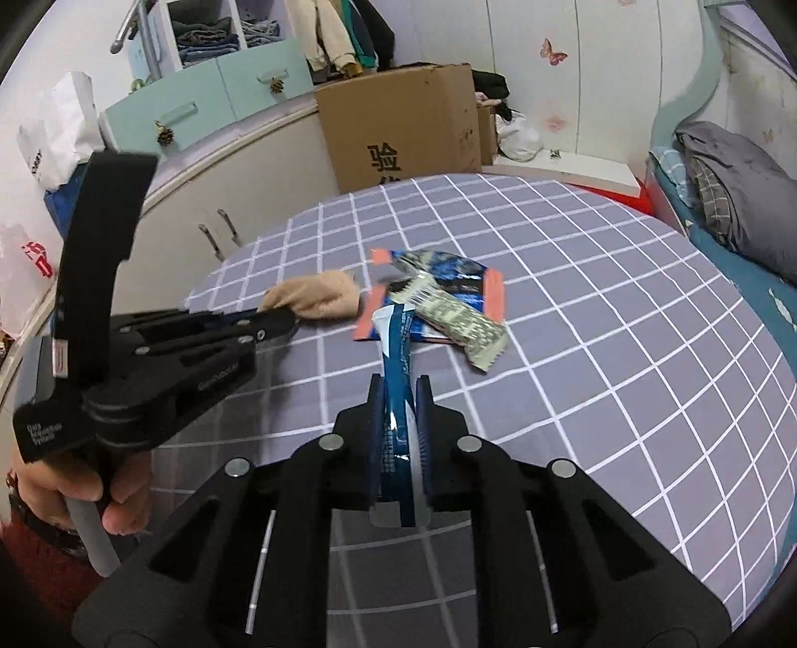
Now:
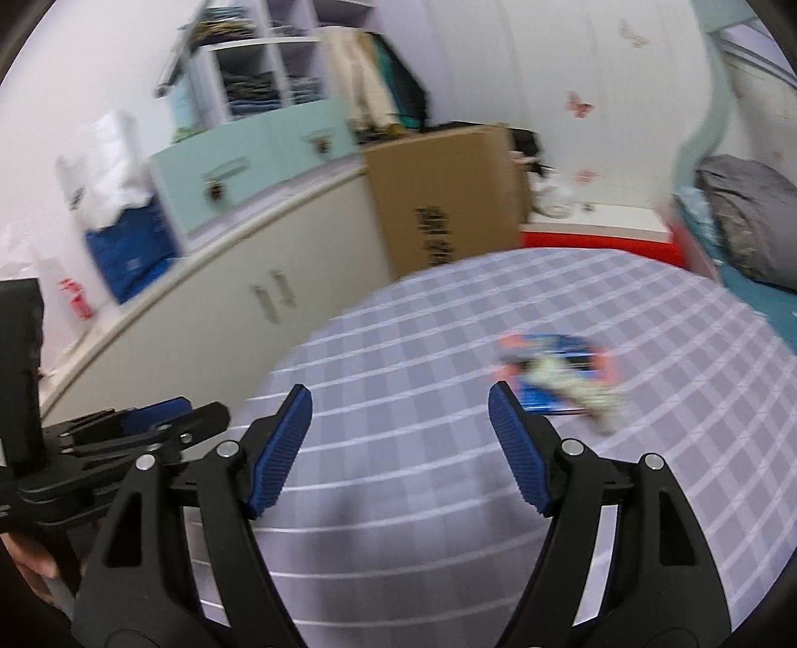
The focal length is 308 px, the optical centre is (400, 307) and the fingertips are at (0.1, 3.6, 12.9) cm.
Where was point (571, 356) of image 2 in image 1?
[450, 278]
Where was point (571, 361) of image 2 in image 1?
[448, 283]
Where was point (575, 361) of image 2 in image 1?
[452, 284]
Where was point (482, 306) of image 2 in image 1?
[381, 227]
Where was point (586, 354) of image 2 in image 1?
[468, 277]
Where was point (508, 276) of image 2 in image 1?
[422, 198]
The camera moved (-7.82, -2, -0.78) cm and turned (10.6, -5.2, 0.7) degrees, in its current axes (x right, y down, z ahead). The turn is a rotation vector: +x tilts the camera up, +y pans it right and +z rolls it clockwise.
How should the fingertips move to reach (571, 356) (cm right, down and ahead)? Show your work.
In image 1: (450, 278)
Lens distortion: too large to triangulate
Estimated depth ≈ 20.8 cm
Right of the camera ≈ 13.1 cm
Down from the camera ≈ 3.8 cm
From the fingertips = (right, down, depth) - fingertips = (13.1, 3.8, 20.8) - (0.1, 3.6, 12.9) = (13.0, 0.2, 7.9) cm
Is that point where the fingertips would close? no
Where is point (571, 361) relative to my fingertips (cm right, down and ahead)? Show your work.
In image 1: (448, 283)
Lens distortion: too large to triangulate
Estimated depth ≈ 20.3 cm
Right of the camera ≈ 12.9 cm
Down from the camera ≈ 4.1 cm
From the fingertips = (right, down, depth) - fingertips = (12.9, 4.1, 20.3) - (0.1, 3.6, 12.9) = (12.8, 0.5, 7.4) cm
Is that point where the fingertips would close? no
